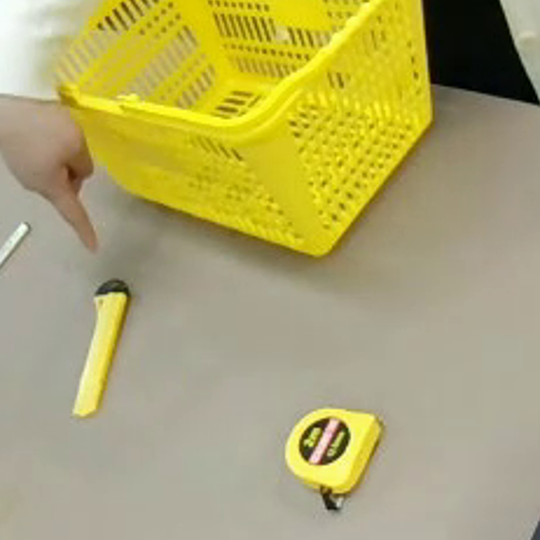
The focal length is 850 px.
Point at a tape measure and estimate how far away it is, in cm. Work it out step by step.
Position in the image: (333, 442)
Endpoints: (311, 486), (348, 411)
Size in pixels = sqrt((348 - 311)**2 + (486 - 411)**2) = 84 px
Actual size ~ 5.9 cm
Distance from the camera = focal length * actual size / size in pixels = 850 * 5.9 / 84 = 59.7 cm
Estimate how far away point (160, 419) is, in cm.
74.8
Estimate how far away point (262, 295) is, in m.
0.774
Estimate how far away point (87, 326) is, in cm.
86.0
